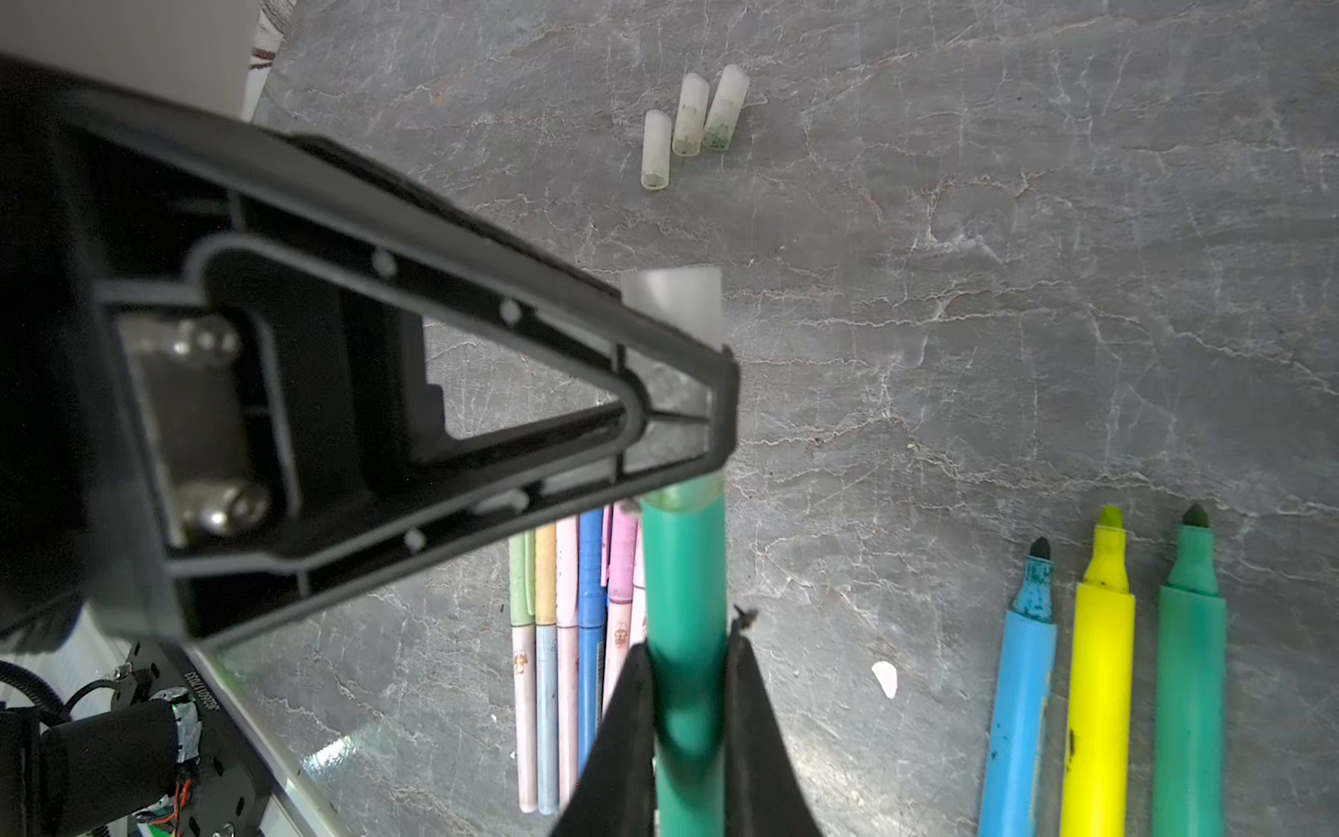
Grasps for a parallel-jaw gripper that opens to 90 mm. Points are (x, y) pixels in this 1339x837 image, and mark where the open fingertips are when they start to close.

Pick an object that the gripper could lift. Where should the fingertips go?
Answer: [[623, 146], [776, 119]]

